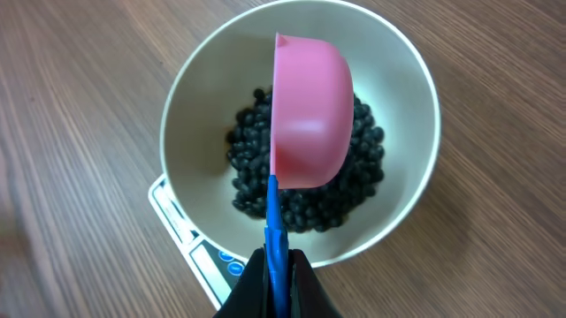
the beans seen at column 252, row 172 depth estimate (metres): 0.214
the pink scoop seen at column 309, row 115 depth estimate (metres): 0.121
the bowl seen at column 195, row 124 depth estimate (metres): 0.212
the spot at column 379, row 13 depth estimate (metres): 0.278
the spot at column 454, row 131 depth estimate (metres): 0.239
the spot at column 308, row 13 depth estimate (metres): 0.189
